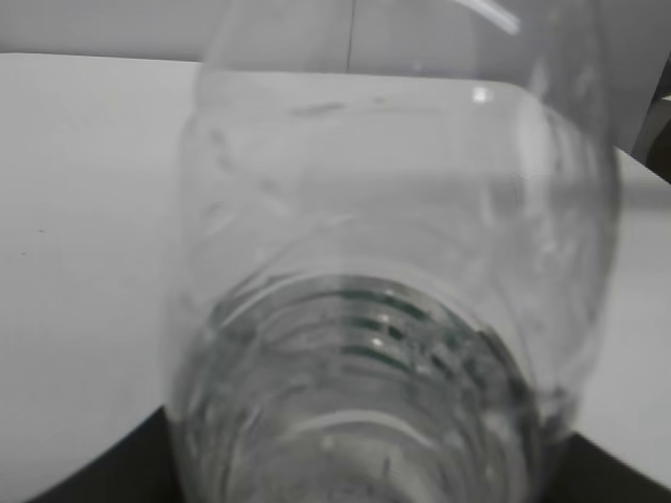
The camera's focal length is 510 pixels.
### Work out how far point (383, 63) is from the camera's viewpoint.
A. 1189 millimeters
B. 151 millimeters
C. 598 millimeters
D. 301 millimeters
C.

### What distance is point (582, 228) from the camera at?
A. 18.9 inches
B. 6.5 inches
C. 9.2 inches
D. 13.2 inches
D.

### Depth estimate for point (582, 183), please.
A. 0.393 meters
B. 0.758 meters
A.

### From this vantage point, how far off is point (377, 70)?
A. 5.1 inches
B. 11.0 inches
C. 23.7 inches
C.

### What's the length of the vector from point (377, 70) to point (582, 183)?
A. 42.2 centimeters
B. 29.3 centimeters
B.

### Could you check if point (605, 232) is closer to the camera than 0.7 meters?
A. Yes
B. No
A.

